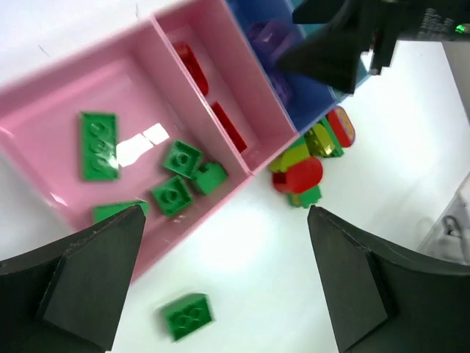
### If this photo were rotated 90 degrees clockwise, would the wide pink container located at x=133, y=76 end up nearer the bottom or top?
top

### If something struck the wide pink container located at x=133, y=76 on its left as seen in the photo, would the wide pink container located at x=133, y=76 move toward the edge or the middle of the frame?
the middle

